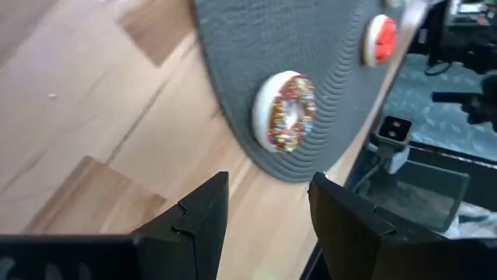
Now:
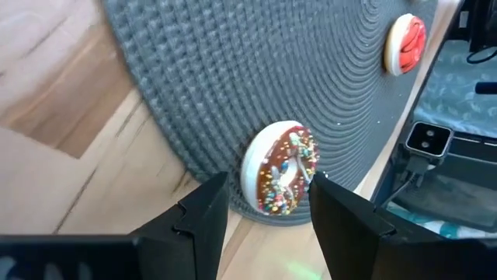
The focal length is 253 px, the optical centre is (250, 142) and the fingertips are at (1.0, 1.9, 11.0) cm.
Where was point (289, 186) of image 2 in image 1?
[292, 127]
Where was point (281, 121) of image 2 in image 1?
[288, 71]
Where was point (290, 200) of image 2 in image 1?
[292, 138]
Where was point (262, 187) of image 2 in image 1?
[273, 117]
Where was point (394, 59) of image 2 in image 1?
[370, 51]
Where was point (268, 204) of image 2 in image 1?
[276, 134]
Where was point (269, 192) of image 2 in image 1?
[278, 123]
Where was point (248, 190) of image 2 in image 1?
[260, 122]
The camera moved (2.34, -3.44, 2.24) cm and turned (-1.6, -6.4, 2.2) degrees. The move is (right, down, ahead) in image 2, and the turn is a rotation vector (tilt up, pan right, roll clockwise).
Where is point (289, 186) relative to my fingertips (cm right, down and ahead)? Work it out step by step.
In image 1: (292, 127)
Lens distortion: small
Without the rotation = (292, 127) rotated by (1.6, 6.4, -2.2) degrees = (321, 117)
Parallax in y = 117 - 186 = -69 px
Pixels from centre = 117 - 142 = -25 px
Depth = (focal length * move down - pixels from centre * move ahead) / parallax = (253 * (-3.44) - (-25) * 2.24) / (-69) = (-870.32 - (-56)) / (-69) = -814.32 / (-69) = 11.8 cm
Right of the camera = (x - centre x) * depth / focal length = (289 - 250) * 11.8 / 253 = 1.8 cm
Down from the camera = (y - centre y) * depth / focal length = (186 - 142) * 11.8 / 253 = 2.1 cm
Offset = (right, down, depth) - fingertips = (1.8, 2.1, 11.8) - (1.0, 1.9, 11.0) = (0.8, 0.2, 0.8) cm
Would closing now pinch that exact spot? maybe
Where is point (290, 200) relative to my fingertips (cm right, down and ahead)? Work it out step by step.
In image 1: (292, 138)
Lens distortion: small
Without the rotation = (292, 138) rotated by (1.6, 6.4, -2.2) degrees = (321, 129)
Parallax in y = 129 - 200 = -71 px
Pixels from centre = 129 - 142 = -13 px
Depth = (focal length * move down - pixels from centre * move ahead) / parallax = (253 * (-3.44) - (-13) * 2.24) / (-71) = (-870.32 - (-29.12)) / (-71) = -841.2 / (-71) = 11.8 cm
Right of the camera = (x - centre x) * depth / focal length = (290 - 250) * 11.8 / 253 = 1.9 cm
Down from the camera = (y - centre y) * depth / focal length = (200 - 142) * 11.8 / 253 = 2.7 cm
Offset = (right, down, depth) - fingertips = (1.9, 2.7, 11.8) - (1.0, 1.9, 11.0) = (0.9, 0.8, 0.8) cm
Would closing now pinch that exact spot? maybe
